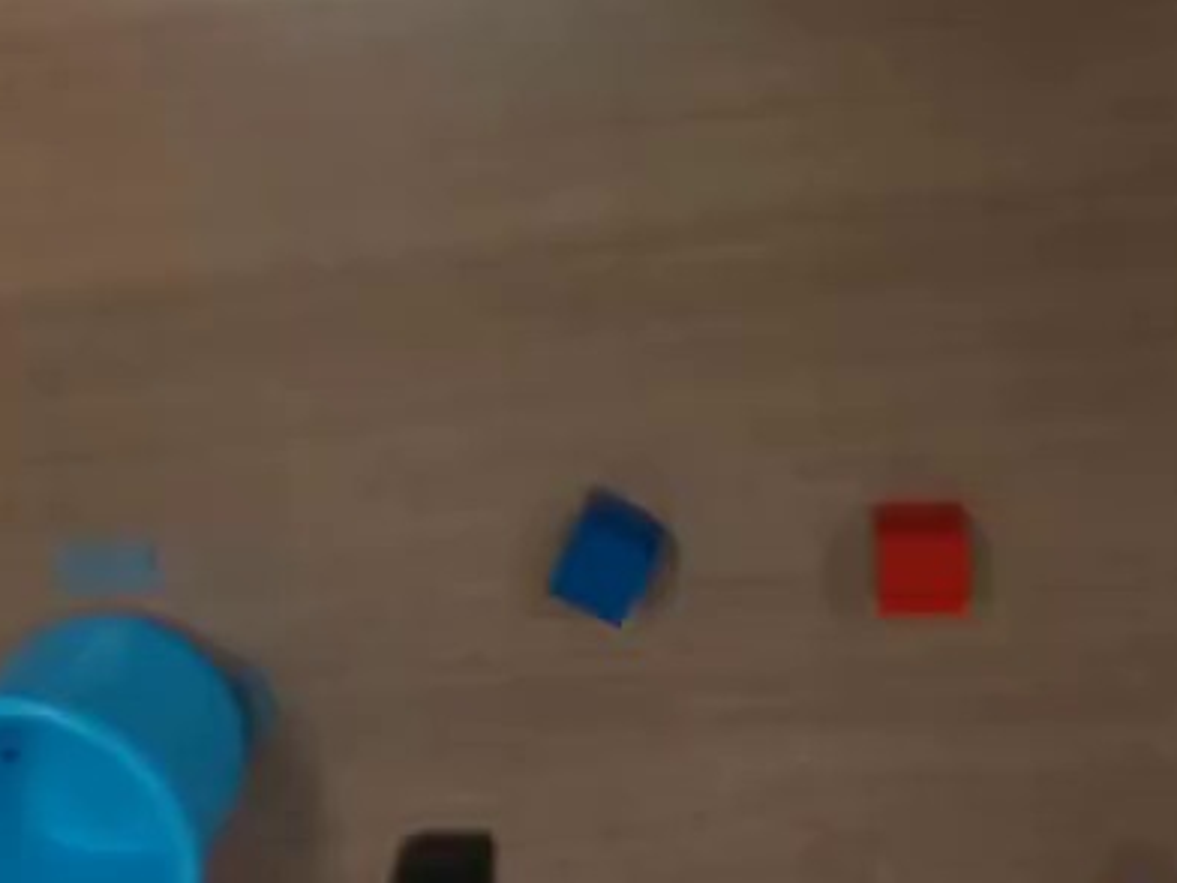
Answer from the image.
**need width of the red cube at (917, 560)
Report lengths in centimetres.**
2.8 centimetres

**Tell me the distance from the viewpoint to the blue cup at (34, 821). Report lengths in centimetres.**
58.1 centimetres

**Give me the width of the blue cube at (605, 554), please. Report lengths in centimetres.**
3.0 centimetres

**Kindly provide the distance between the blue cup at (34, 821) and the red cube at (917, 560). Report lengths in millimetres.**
289 millimetres

